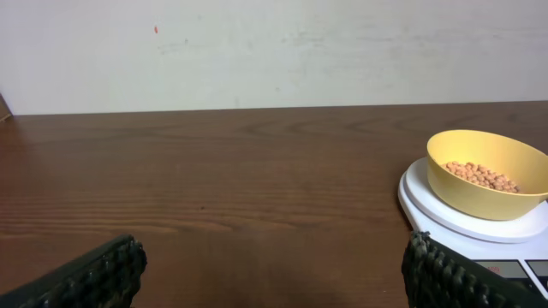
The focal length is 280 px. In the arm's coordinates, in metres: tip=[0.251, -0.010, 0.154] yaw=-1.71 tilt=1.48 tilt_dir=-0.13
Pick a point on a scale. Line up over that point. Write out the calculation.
Scale: at (505, 245)
Where the gripper would land: below the picture
Error right in the picture ≈ 0.220 m
Error up in the picture ≈ 0.119 m
Picture right, in the arm's axes = (cos(yaw), sin(yaw)) = (cos(-1.71), sin(-1.71)) = (-0.139, -0.990)
Picture up, in the arm's axes = (-sin(yaw), cos(yaw)) = (0.990, -0.139)
Move = error right × picture right + error up × picture up = 0.220 × (-0.139, -0.990) + 0.119 × (0.990, -0.139) = (0.087, -0.234) m
Goal = tip + move = (0.251, -0.010) + (0.087, -0.234) = (0.338, -0.244) m
Distance to move = √(0.087² + (-0.234)²) = 0.250 m
Lined up to begin with (within 0.02 m)? 0.250 ≥ 0.02, so no
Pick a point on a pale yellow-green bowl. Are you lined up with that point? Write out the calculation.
Pale yellow-green bowl: at (512, 158)
Where the gripper would land: below the picture
Error right in the picture ≈ 0.267 m
Error up in the picture ≈ 0.202 m
Picture right, in the arm's axes = (cos(yaw), sin(yaw)) = (cos(-1.71), sin(-1.71)) = (-0.139, -0.990)
Picture up, in the arm's axes = (-sin(yaw), cos(yaw)) = (0.990, -0.139)
Move = error right × picture right + error up × picture up = 0.267 × (-0.139, -0.990) + 0.202 × (0.990, -0.139) = (0.163, -0.292) m
Goal = tip + move = (0.251, -0.010) + (0.163, -0.292) = (0.414, -0.302) m
Distance to move = √(0.163² + (-0.292)²) = 0.334 m
Lined up (within 0.02 m)? 0.334 ≥ 0.02, so no
